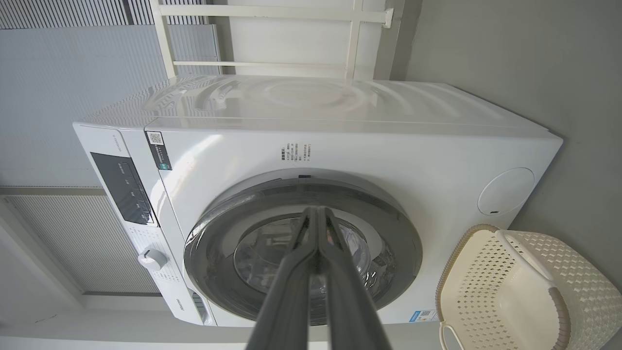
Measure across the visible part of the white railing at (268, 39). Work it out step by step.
Actual size: about 74.3 cm
Endpoints: (158, 39), (358, 39)
Size in the image = 358 - 158 = 200 px
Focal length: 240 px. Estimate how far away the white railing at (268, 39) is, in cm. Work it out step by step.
Distance from the camera = focal length * actual size / size in the image = 240 * 74.3 / 200 = 89.2 cm
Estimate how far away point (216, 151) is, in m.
0.341
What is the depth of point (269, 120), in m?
0.354
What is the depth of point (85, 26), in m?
0.864
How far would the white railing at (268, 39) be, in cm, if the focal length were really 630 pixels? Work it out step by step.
Distance from the camera = focal length * actual size / size in the image = 630 * 74.3 / 200 = 234.0 cm
